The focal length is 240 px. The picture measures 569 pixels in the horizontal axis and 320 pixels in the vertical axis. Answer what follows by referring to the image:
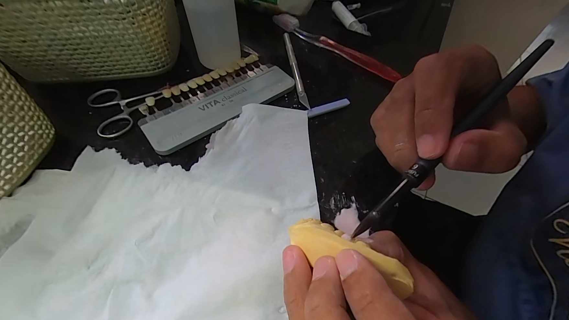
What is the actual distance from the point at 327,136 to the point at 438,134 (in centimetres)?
10.9

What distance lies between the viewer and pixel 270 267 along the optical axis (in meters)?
0.14

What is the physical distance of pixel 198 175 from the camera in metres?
0.18

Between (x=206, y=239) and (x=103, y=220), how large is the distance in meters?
0.07

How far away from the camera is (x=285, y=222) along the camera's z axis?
0.528 feet

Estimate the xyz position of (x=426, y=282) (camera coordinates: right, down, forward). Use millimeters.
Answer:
(72, 62, 122)

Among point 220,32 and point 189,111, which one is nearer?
point 189,111

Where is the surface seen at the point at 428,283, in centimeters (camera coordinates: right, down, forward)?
(7.3, 6.3, 12.2)

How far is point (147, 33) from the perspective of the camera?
21.7cm

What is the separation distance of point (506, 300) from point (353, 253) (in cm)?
25.7

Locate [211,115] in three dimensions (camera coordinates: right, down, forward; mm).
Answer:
(-66, -41, 219)

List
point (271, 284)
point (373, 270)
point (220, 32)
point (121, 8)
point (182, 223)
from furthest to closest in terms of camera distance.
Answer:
point (220, 32) → point (121, 8) → point (182, 223) → point (271, 284) → point (373, 270)

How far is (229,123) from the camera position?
209mm

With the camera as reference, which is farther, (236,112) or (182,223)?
(236,112)

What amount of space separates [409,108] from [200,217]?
0.469ft

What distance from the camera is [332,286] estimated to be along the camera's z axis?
0.09 metres

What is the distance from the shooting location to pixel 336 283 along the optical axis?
92mm

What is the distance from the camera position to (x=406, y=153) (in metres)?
0.13

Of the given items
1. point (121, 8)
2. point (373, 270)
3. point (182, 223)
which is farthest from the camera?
point (121, 8)

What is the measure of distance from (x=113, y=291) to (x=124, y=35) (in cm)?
20.3

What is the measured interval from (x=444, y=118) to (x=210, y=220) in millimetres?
145

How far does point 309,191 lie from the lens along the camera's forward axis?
17.6cm

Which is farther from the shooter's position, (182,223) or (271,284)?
(182,223)
